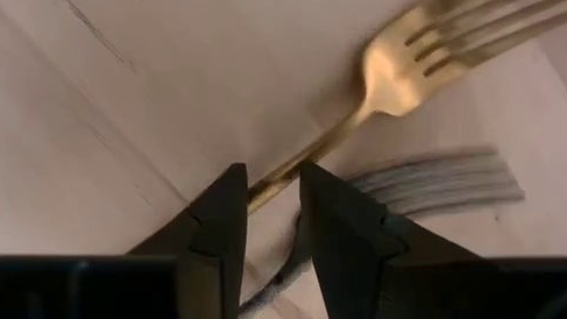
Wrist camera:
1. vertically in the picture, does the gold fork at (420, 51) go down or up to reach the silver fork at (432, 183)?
down
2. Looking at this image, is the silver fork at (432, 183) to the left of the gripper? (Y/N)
N
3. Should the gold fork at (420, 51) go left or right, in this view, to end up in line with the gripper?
left
